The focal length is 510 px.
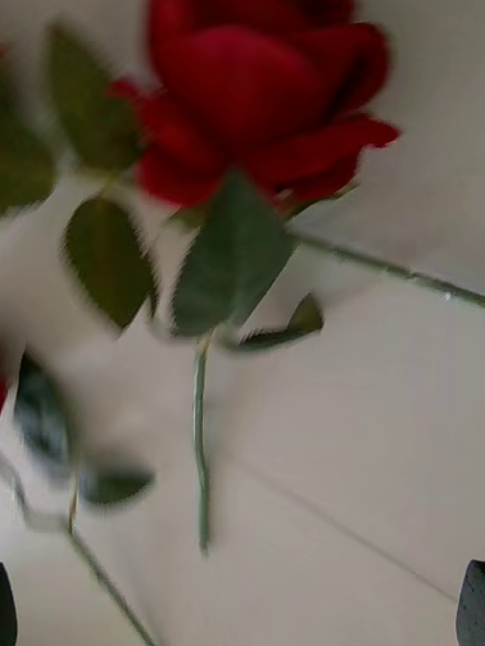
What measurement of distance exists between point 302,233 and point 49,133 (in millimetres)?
120

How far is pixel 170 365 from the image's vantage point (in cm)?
26.1

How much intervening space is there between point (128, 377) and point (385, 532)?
162mm

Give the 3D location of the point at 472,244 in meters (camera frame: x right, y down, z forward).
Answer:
(0.087, -0.030, 0.193)

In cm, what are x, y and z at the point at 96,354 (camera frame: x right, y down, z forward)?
(-7.9, 1.7, 27.2)

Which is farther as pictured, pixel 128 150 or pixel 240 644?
pixel 240 644

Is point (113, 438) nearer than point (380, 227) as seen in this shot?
No

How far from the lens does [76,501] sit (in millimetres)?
340

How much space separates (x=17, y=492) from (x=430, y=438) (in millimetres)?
284

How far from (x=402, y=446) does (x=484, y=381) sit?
51 mm

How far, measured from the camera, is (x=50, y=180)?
19.3 cm

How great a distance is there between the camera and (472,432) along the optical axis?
0.230 m

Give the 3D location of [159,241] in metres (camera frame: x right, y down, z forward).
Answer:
(-0.038, -0.037, 0.230)

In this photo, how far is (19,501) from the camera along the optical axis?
0.358 meters

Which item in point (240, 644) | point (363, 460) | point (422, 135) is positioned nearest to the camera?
point (422, 135)

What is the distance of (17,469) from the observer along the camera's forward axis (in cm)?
34.2

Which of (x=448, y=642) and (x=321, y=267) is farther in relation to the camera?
(x=448, y=642)

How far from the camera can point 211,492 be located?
29.7 cm

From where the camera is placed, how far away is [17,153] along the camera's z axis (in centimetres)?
18.2

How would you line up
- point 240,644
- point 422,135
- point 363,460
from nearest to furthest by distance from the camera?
point 422,135 → point 363,460 → point 240,644

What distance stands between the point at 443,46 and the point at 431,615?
0.293 metres

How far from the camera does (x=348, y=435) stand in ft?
0.819

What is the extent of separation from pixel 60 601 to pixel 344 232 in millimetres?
390
